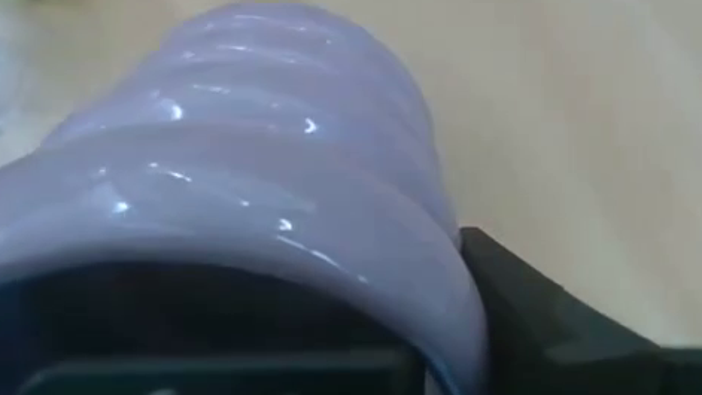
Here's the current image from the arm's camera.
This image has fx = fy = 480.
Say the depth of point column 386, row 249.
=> ~0.071 meters
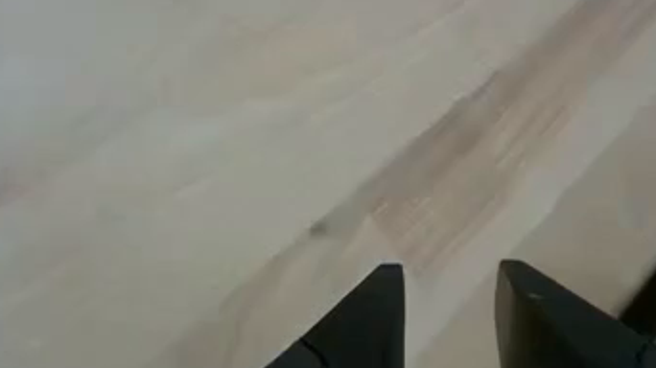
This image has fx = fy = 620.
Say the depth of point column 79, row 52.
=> ~0.144 meters
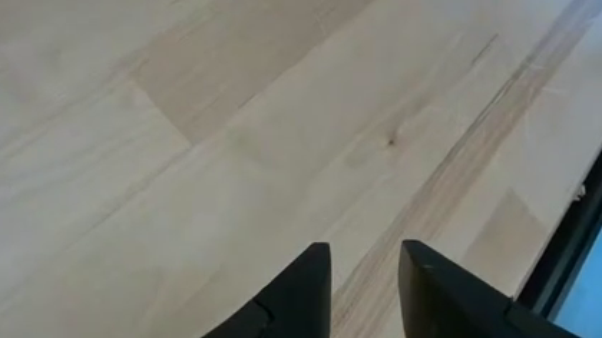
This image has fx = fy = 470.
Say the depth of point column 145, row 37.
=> ~0.202 meters
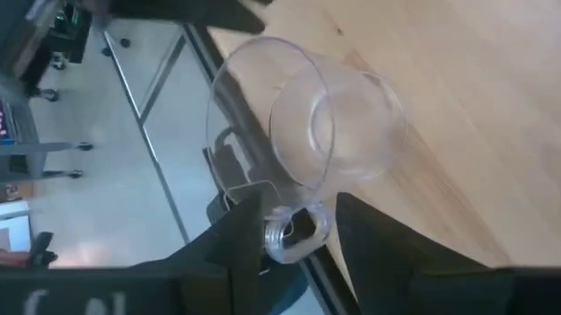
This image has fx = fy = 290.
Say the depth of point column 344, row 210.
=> ~0.097 meters
